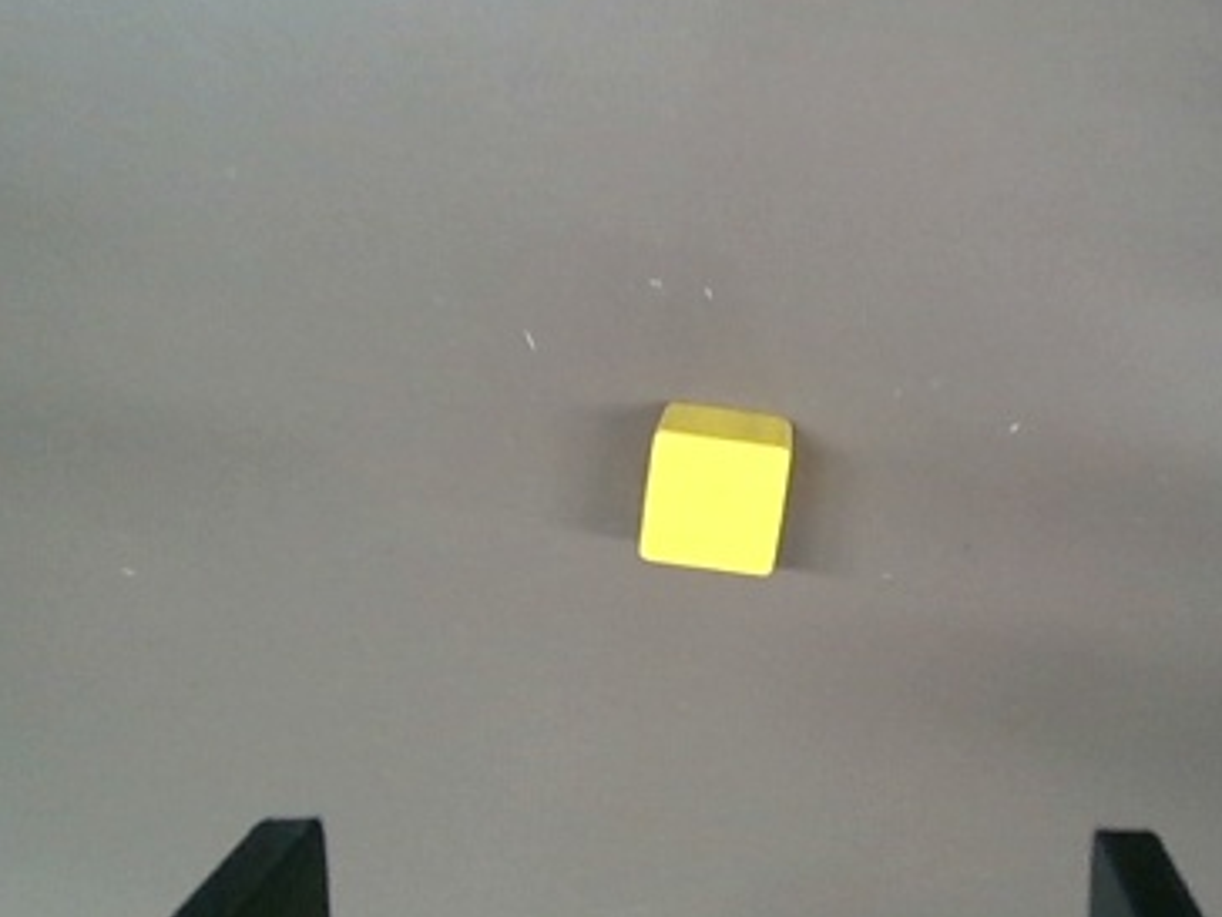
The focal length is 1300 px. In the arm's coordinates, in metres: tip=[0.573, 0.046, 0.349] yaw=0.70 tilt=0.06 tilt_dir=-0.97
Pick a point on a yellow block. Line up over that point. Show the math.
Yellow block: at (720, 465)
Spot straight below the gripper: (775, 382)
Error right in the image ≈ -0.019 m
Error up in the image ≈ -0.022 m
Image right, in the arm's axes = (cos(yaw), sin(yaw)) = (cos(0.70), sin(0.70)) = (0.765, 0.644)
Image up, in the arm's axes = (-sin(yaw), cos(yaw)) = (-0.644, 0.765)
Move = error right × image right + error up × image up = -0.019 × (0.765, 0.644) + (-0.022) × (-0.644, 0.765) = (0.000, -0.029) m
Target = tip + move = (0.573, 0.046) + (0.000, -0.029) = (0.573, 0.017) m
Distance to move = √(0.000² + (-0.029)²) = 0.029 m
Lined up to begin with (within 0.02 m)? 0.029 ≥ 0.02, so no
